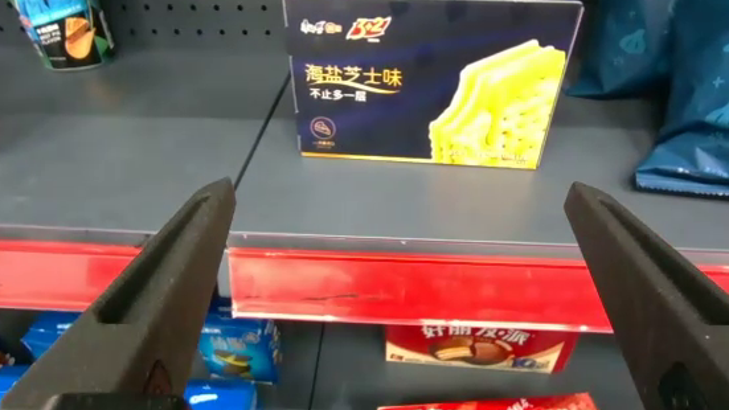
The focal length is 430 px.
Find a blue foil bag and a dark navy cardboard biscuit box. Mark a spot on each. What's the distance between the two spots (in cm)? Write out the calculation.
Blue foil bag: at (719, 77), depth ~ 27.6 cm
Dark navy cardboard biscuit box: at (434, 77), depth ~ 28.8 cm
Offset in the image plane ~ 18.3 cm
Depth offset = 28.8 - 27.6 = 1.2 cm
Total distance = sqrt(offset in the image plane**2 + depth offset**2) = sqrt(18.3**2 + 1.2**2) = 18.3 cm
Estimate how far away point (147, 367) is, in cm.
7.2
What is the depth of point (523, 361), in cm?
62.8
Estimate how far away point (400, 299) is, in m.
0.251
